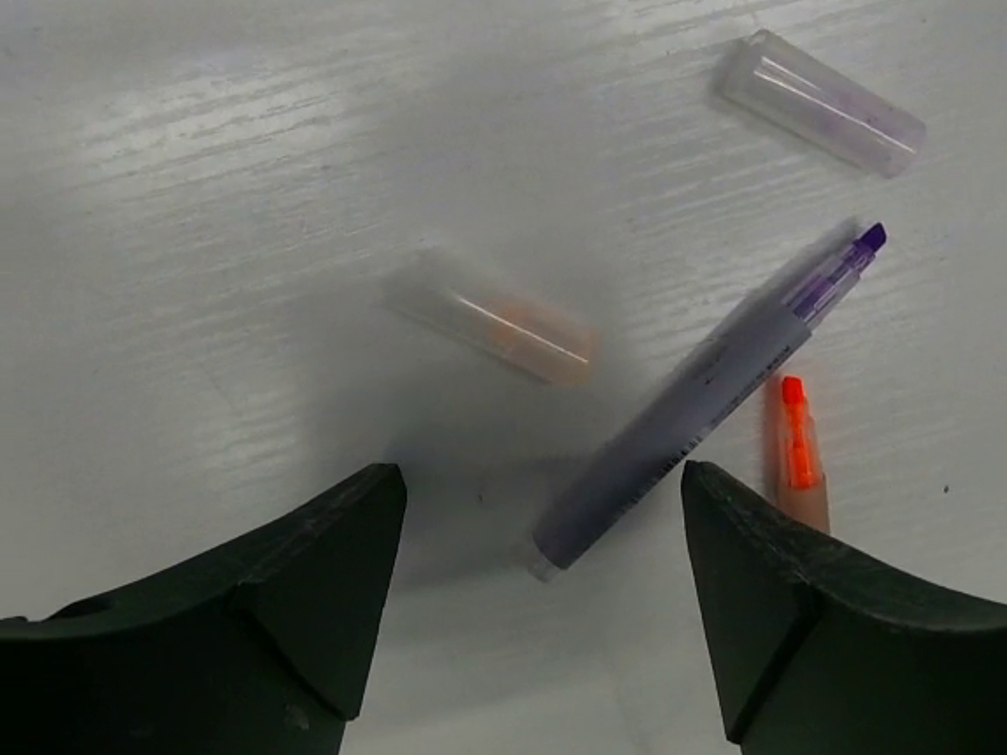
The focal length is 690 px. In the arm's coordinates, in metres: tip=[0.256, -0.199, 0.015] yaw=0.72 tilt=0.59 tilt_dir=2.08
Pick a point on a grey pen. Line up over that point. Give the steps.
Grey pen: at (702, 404)
Where the gripper would land: (536, 463)
Error right in the picture ≈ 0.037 m
Error up in the picture ≈ 0.013 m
Picture right, in the arm's axes = (cos(yaw), sin(yaw)) = (cos(0.72), sin(0.72)) = (0.752, 0.659)
Picture up, in the arm's axes = (-sin(yaw), cos(yaw)) = (-0.659, 0.752)
Move = error right × picture right + error up × picture up = 0.037 × (0.752, 0.659) + 0.013 × (-0.659, 0.752) = (0.019, 0.034) m
Target = tip + move = (0.256, -0.199) + (0.019, 0.034) = (0.275, -0.165) m
Length of the move = √(0.019² + 0.034²) = 0.039 m
Lined up already (within 0.02 m)? 0.039 ≥ 0.02, so no
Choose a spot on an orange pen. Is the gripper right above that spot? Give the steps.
Orange pen: at (797, 460)
Where the gripper would land: (536, 463)
Error right in the picture ≈ 0.060 m
Error up in the picture ≈ -0.002 m
Picture right, in the arm's axes = (cos(yaw), sin(yaw)) = (cos(0.72), sin(0.72)) = (0.752, 0.659)
Picture up, in the arm's axes = (-sin(yaw), cos(yaw)) = (-0.659, 0.752)
Move = error right × picture right + error up × picture up = 0.060 × (0.752, 0.659) + (-0.002) × (-0.659, 0.752) = (0.046, 0.038) m
Target = tip + move = (0.256, -0.199) + (0.046, 0.038) = (0.302, -0.161) m
Length of the move = √(0.046² + 0.038²) = 0.060 m
Lined up (within 0.02 m)? 0.060 ≥ 0.02, so no
